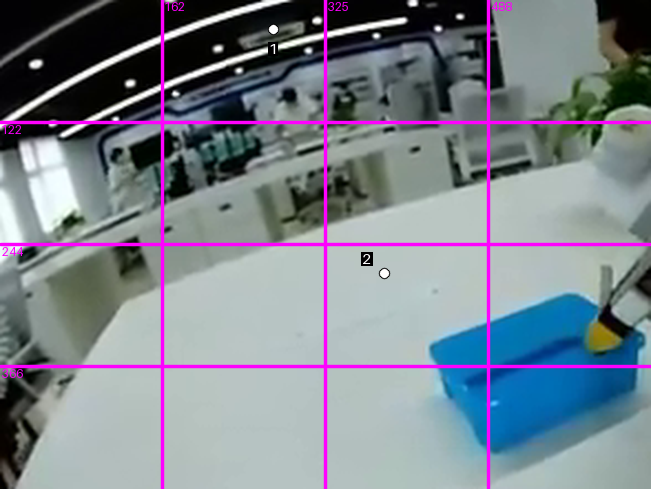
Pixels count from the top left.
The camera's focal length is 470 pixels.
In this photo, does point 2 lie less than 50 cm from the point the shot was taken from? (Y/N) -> N
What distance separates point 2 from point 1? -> ~524.7 cm
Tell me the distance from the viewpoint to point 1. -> ~524.0 cm
